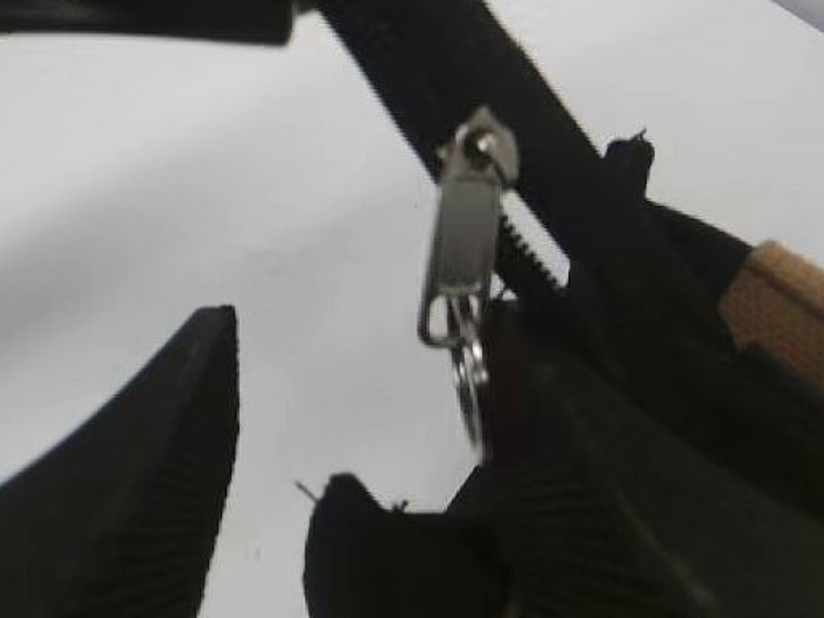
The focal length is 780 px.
lateral and vertical end effector move to the bag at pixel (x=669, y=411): 5.4 cm right; 1.6 cm down.
the bag distance along gripper axis: 0.9 cm.
